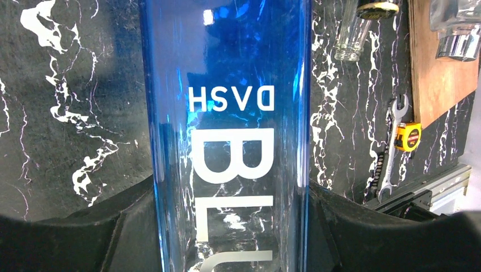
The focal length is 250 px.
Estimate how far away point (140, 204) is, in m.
0.087
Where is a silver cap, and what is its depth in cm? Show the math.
Pixel: (458, 47)
Opposite edges: (458, 35), (458, 60)
Apparent span = 60 - 35 = 25 px
Actual span ≈ 2.5 cm
Depth = focal length · actual span / apparent span = 250 · 2.5 / 25 = 25.0 cm
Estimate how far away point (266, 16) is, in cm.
8.0
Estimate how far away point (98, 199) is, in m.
0.268
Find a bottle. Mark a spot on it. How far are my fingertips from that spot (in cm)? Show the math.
Where the fingertips would meet: pixel (232, 167), depth ≈ 14.9 cm
Bottle: pixel (226, 46), depth ≈ 8.1 cm
Ahead = object depth - fingertip depth = 8.1 - 14.9 = -6.8 cm
Right of the fingertips ≈ -0.1 cm
Down from the fingertips ≈ -4.8 cm
Distance = √(ahead² + right² + down²) = √((-6.8)² + (-0.1)² + (-4.8)²) = 8.3 cm
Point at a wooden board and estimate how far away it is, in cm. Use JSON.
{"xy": [444, 79], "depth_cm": 50.6}
